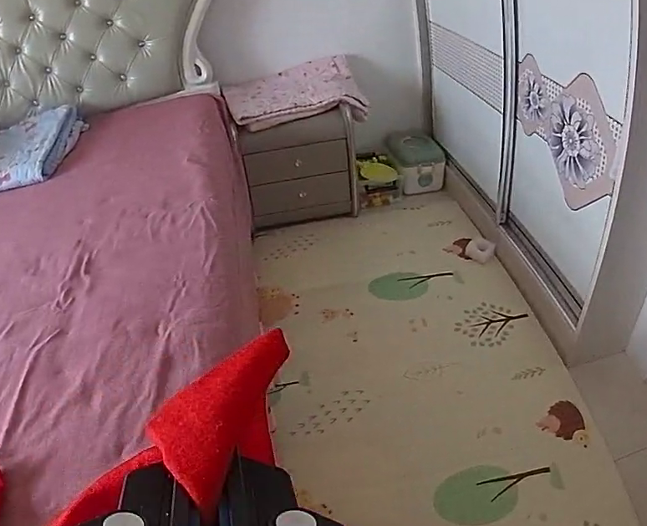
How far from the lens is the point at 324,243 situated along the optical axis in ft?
6.312

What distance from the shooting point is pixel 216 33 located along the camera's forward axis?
1.856 m

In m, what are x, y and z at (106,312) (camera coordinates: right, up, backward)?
(-0.409, -0.093, -0.908)

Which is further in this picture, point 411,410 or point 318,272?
point 318,272

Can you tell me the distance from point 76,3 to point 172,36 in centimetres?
38.7

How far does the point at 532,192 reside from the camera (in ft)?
5.072

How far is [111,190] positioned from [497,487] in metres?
1.275

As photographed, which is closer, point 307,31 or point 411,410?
point 411,410

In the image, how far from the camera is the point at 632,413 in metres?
1.230

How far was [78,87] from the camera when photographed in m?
1.733

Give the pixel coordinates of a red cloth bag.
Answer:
(221, 420)

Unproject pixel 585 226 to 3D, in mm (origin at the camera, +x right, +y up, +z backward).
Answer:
(726, 107, -1274)

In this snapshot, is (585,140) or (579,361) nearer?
(585,140)

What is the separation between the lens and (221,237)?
108.7cm

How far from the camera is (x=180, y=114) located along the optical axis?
5.523ft

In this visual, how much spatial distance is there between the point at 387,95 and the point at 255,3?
0.685m

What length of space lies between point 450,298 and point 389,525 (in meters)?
0.788

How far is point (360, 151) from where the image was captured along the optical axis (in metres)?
2.276
